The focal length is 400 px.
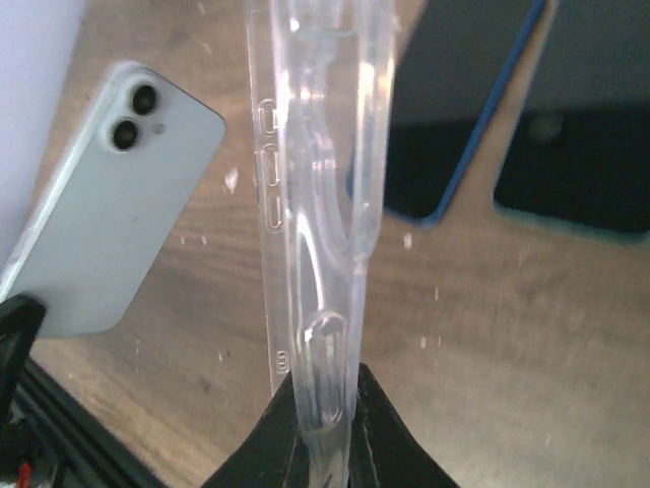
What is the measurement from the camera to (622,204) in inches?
6.72

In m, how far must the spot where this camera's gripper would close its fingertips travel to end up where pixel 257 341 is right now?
0.204

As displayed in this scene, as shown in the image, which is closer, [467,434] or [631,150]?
[631,150]

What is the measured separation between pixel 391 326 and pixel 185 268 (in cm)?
21.0

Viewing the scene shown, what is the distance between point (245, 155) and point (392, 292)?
7.21 inches

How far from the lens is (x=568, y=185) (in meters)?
0.184

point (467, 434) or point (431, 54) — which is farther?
point (431, 54)

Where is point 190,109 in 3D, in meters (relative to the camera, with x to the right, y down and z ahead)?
(-0.066, -0.067, 0.196)

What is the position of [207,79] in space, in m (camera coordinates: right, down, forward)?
(-0.116, -0.165, 0.397)

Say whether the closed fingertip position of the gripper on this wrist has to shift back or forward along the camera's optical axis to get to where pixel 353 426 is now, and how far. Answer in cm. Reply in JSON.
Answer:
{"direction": "back", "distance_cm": 2.8}

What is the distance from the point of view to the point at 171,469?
1.048ft

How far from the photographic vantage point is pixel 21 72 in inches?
25.96

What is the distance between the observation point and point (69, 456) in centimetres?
41.5

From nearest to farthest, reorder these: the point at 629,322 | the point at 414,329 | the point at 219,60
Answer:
the point at 629,322, the point at 414,329, the point at 219,60

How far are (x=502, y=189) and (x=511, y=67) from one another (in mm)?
68

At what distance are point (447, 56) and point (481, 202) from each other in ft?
0.300

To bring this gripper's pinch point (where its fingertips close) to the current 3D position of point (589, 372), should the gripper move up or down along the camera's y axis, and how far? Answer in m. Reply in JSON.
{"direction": "down", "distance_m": 0.022}

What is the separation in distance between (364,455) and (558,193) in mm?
175

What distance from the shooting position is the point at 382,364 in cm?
22.9

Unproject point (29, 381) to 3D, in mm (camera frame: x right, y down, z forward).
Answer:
(-379, 178, 506)

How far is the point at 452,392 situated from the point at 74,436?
0.419m

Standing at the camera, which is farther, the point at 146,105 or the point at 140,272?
the point at 140,272

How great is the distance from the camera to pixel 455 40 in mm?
231

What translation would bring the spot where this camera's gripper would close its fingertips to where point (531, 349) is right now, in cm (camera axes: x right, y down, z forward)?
(9.7, 1.5, 9.1)

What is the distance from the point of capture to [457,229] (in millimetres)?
218

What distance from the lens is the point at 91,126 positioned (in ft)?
0.546

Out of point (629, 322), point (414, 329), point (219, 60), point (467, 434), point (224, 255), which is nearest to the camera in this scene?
point (629, 322)
